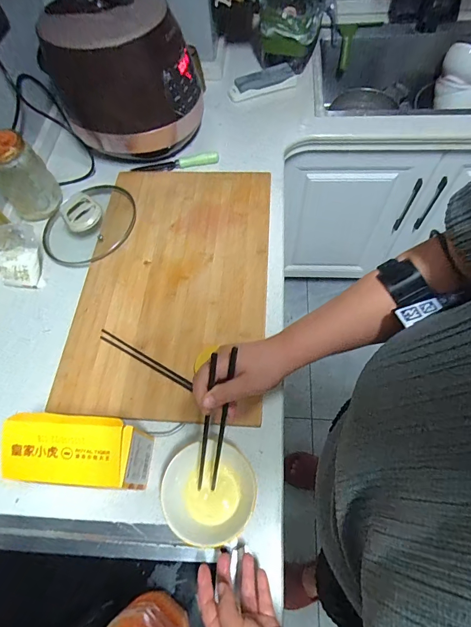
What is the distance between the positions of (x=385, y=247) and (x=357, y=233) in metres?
0.11

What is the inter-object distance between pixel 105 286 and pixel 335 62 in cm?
103.3

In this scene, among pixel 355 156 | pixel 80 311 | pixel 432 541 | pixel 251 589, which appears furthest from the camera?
pixel 355 156

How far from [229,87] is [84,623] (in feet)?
3.82

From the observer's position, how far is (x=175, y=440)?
1.824 ft

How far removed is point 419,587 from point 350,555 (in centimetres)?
11.4

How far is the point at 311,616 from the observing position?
1039 millimetres

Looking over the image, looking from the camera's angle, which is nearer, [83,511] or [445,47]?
[83,511]

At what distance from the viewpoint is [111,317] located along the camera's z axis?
0.64 metres

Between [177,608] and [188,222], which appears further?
[188,222]

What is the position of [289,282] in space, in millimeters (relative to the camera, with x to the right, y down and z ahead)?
(239, -135, 1553)

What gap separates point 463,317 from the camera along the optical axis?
235 millimetres

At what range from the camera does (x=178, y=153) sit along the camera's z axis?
2.776 ft

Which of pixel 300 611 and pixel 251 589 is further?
pixel 300 611

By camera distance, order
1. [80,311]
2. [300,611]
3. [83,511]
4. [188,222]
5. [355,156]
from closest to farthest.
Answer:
1. [83,511]
2. [80,311]
3. [188,222]
4. [355,156]
5. [300,611]

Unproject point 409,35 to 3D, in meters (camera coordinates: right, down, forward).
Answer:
(0.520, -0.831, 1.056)

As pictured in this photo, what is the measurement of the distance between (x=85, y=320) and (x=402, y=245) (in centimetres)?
104.9

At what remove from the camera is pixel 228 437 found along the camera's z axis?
21.59 inches

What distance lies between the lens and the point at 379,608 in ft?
0.78

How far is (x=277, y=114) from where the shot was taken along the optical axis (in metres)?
0.94

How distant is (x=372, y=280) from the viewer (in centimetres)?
38.4

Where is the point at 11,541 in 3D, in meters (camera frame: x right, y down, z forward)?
(-0.317, 0.323, 0.501)

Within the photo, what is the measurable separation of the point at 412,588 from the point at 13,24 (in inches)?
45.36
